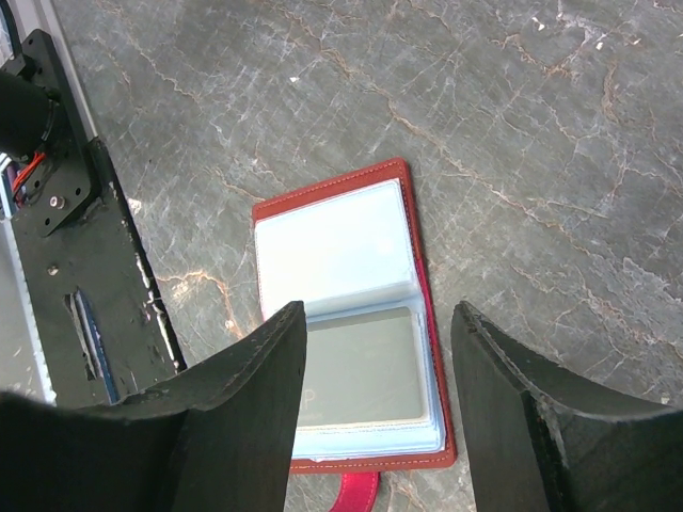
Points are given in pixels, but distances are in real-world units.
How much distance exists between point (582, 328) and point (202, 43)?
32.1cm

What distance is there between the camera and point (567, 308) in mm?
201

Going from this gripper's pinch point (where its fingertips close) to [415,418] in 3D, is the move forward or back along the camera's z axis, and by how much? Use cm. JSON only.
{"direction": "forward", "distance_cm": 6.8}

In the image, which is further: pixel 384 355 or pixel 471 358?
pixel 384 355

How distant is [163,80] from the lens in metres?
0.36

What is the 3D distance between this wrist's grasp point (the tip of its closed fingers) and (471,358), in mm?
43

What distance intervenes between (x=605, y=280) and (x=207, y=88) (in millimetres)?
288

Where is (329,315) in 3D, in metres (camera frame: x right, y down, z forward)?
(-0.006, 0.032, 0.250)

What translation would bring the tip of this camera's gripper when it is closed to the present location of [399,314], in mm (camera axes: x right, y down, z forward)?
(17, 12, 81)

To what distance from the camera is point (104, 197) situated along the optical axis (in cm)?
37.4

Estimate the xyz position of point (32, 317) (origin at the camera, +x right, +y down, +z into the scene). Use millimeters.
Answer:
(-246, 49, 391)

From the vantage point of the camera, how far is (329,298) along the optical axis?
25.1 centimetres

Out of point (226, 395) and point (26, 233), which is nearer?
point (226, 395)

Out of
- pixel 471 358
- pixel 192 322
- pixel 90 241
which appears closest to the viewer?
pixel 471 358

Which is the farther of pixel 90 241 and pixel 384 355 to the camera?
pixel 90 241

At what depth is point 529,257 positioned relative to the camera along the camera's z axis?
213 mm

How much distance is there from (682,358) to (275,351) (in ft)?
0.56

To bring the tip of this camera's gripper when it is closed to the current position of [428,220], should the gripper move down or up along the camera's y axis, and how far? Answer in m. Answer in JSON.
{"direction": "up", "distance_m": 0.036}

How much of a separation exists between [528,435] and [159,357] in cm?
29.6

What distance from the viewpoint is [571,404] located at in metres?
0.07

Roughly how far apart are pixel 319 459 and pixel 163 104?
10.94 inches

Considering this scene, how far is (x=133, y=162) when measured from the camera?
366 mm

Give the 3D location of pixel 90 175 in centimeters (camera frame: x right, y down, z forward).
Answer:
(-19.3, -6.2, 37.4)

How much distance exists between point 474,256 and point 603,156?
76mm

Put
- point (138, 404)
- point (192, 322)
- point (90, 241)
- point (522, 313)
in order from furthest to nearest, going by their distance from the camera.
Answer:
point (90, 241) → point (192, 322) → point (522, 313) → point (138, 404)

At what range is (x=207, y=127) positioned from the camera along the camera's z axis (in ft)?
1.09

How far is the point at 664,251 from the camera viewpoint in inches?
7.31
